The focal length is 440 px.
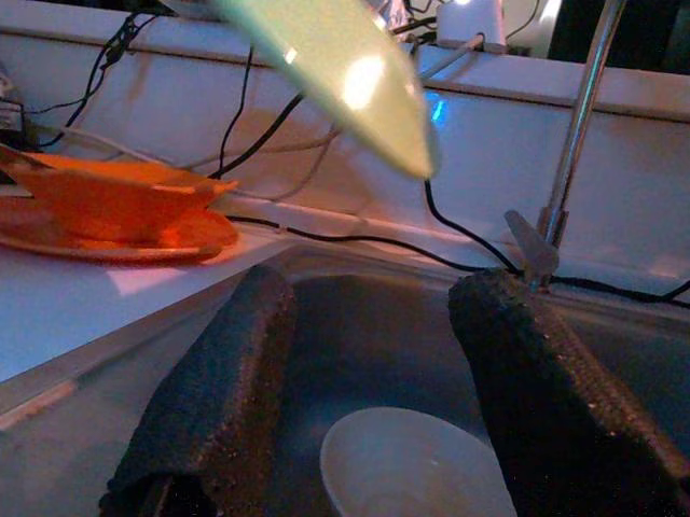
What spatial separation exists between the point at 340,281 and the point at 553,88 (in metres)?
0.292

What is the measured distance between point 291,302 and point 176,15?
552 mm

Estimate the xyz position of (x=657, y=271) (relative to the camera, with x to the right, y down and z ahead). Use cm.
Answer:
(34.7, 2.1, 46.9)

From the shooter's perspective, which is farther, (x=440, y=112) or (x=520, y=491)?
(x=440, y=112)

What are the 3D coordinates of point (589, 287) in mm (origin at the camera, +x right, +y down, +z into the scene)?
(275, 38, 476)

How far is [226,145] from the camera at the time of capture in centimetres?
54.3

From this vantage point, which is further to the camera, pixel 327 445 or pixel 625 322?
pixel 625 322

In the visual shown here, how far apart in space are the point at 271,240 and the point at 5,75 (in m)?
0.477

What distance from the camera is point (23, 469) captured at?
0.125 meters

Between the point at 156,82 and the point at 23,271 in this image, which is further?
the point at 156,82

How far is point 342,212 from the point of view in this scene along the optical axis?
53.8cm

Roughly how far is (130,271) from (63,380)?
0.512 feet

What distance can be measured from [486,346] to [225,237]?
1.196 feet

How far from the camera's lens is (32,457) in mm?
129

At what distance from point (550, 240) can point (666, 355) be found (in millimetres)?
144

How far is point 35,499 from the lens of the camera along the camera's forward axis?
0.379 ft

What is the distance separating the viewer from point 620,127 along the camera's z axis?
44.4cm

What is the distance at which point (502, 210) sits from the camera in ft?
1.600

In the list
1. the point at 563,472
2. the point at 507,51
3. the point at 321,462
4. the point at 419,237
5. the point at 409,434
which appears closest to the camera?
the point at 563,472

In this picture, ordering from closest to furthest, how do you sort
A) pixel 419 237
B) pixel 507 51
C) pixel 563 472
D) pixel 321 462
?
pixel 563 472
pixel 321 462
pixel 507 51
pixel 419 237

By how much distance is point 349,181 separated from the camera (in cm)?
52.9

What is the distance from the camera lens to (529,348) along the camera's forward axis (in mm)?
71

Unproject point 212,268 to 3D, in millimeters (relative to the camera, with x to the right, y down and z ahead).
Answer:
(-107, 13, 353)
